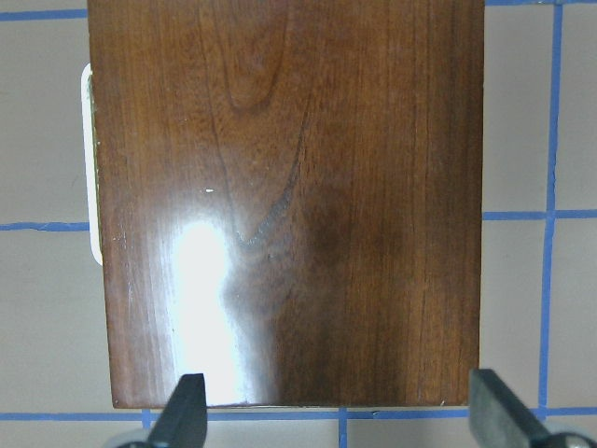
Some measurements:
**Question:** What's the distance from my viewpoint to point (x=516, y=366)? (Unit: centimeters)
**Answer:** 52 cm from the camera.

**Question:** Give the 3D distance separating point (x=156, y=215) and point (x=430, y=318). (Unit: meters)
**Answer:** 0.20 m or so.

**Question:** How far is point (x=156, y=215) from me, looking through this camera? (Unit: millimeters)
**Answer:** Roughly 293 mm.

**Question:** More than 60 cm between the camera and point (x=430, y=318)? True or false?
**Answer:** False.

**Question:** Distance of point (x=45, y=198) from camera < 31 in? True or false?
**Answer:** True.

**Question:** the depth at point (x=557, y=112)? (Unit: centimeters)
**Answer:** I'd say 49 cm.

